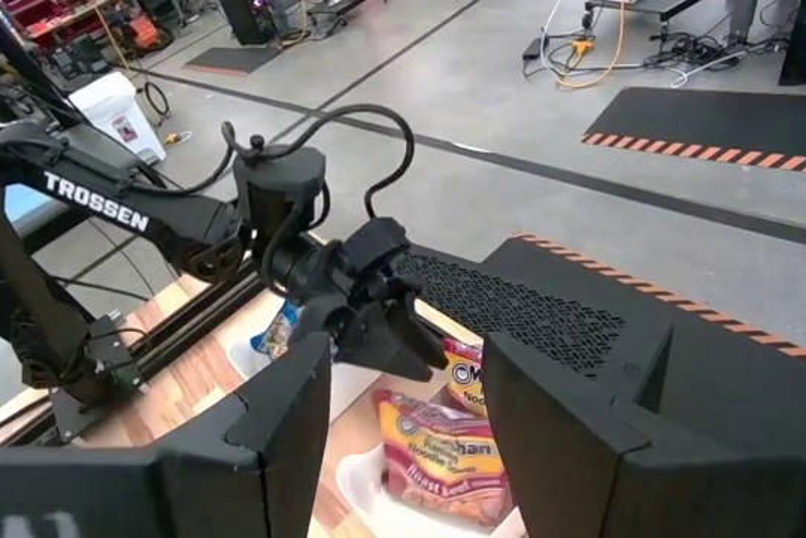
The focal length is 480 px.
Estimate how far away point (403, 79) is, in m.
3.157
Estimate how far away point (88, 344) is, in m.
0.717
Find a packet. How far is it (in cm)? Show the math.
Position in the image: (444, 472)
Endpoints: (426, 506), (455, 409)
Size in the image = √((455 - 426)² + (506 - 409)²) = 101 px
True size ≈ 9.1 cm
Distance = focal length × true size / size in the image = 480 × 9.1 / 101 = 43.2 cm
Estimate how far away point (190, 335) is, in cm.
72.4
